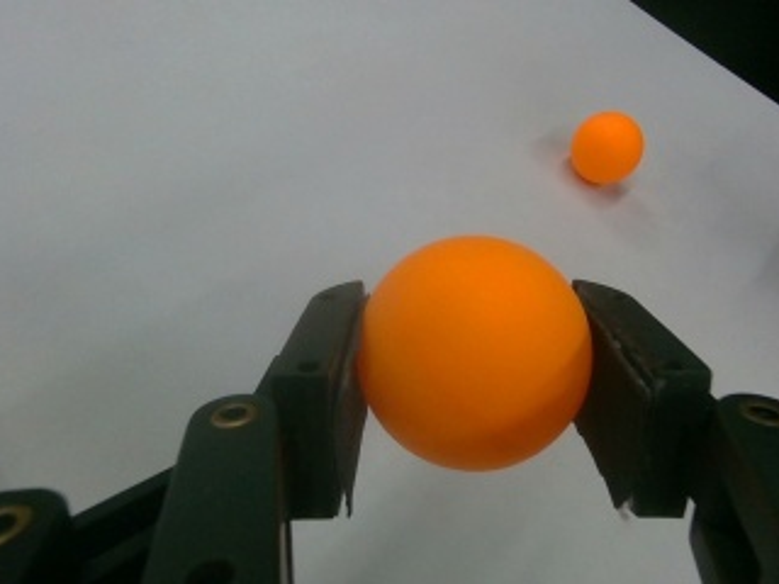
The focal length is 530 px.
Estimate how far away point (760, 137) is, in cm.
40.7
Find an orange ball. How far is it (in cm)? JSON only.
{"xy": [607, 144], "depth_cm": 28.6}
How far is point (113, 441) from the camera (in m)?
0.164
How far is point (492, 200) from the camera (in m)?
0.279
